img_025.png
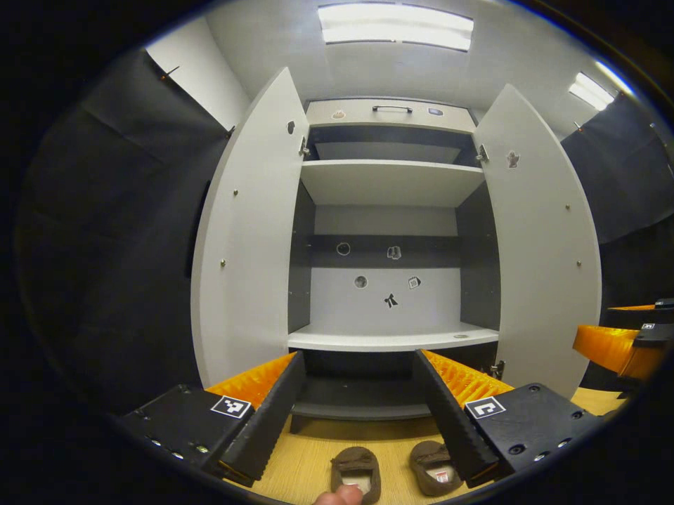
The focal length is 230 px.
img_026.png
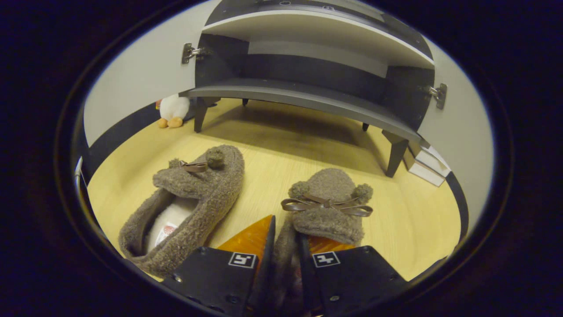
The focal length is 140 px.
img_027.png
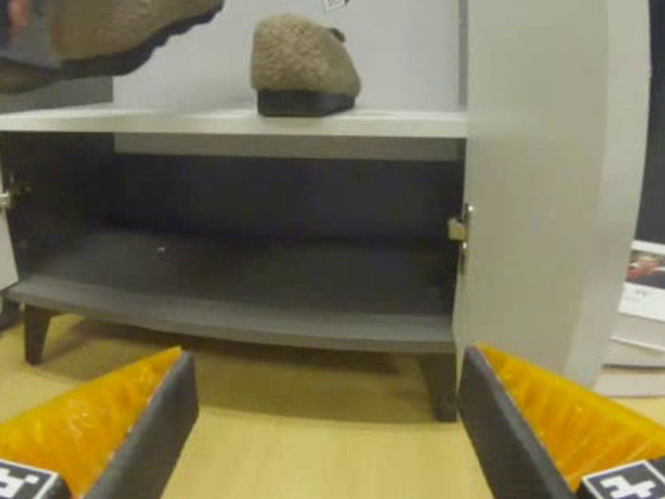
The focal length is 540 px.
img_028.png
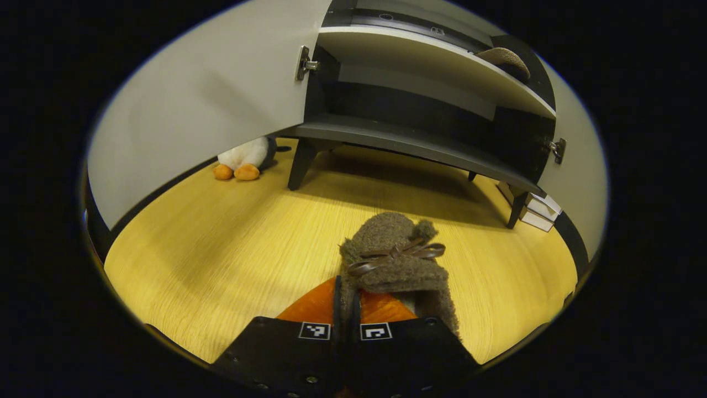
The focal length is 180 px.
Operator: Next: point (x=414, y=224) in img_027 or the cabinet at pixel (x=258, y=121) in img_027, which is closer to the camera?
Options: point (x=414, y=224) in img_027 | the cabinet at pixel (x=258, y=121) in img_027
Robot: the cabinet at pixel (x=258, y=121) in img_027
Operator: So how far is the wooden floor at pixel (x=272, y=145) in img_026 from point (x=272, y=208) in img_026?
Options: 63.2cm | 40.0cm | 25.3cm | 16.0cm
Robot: 16.0cm
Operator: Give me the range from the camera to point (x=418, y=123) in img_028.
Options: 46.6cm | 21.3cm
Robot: 46.6cm
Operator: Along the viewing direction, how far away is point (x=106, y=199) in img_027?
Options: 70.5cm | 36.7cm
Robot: 70.5cm
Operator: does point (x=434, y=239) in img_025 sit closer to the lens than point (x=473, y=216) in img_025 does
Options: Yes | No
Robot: No
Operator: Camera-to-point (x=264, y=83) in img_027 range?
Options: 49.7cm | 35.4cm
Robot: 35.4cm
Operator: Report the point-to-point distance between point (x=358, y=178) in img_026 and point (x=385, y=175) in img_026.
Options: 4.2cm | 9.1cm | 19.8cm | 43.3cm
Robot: 9.1cm
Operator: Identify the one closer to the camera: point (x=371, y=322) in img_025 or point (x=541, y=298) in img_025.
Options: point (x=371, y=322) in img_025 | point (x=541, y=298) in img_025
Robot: point (x=541, y=298) in img_025
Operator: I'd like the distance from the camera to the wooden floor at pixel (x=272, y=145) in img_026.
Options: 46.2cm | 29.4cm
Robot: 29.4cm
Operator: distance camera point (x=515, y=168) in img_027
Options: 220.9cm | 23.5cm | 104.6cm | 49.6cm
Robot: 23.5cm
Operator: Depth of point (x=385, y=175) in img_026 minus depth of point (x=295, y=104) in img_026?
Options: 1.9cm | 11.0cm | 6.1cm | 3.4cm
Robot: 6.1cm
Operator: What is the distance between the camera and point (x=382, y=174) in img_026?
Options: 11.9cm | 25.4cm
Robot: 25.4cm
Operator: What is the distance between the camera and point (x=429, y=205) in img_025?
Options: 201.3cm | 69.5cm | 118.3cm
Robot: 69.5cm
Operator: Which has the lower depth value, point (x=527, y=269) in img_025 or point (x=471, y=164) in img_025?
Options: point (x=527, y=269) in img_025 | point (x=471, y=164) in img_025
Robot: point (x=527, y=269) in img_025
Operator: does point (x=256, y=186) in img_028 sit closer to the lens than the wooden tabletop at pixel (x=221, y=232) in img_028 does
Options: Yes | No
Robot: No
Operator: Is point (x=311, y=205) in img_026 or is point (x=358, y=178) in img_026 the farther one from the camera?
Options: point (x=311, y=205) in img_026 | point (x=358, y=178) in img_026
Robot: point (x=358, y=178) in img_026
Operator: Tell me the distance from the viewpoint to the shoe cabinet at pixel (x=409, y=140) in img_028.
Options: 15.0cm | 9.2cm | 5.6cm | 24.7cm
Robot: 24.7cm
